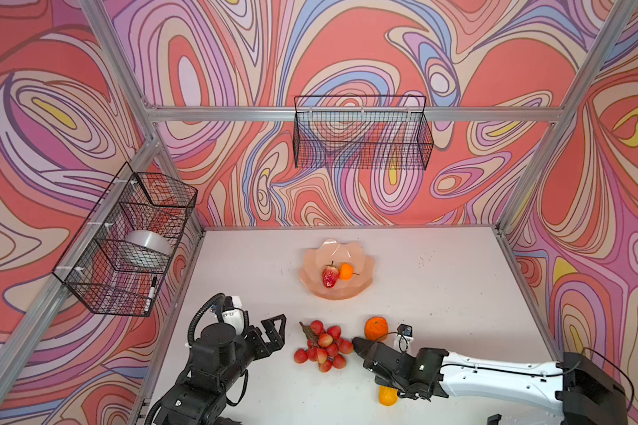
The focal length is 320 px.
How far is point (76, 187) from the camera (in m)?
0.685
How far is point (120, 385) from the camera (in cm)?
81.4
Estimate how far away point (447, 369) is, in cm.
55.2
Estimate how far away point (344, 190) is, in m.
1.160
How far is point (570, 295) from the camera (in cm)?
91.4
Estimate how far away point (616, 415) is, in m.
0.439
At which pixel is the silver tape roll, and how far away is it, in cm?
(146, 247), 71.6 cm
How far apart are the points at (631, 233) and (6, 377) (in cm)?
124.6
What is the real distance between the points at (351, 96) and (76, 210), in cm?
74.3
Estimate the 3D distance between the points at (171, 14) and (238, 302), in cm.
70.5
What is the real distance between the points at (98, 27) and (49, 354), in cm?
73.6
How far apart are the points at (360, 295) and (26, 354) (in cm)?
77.1
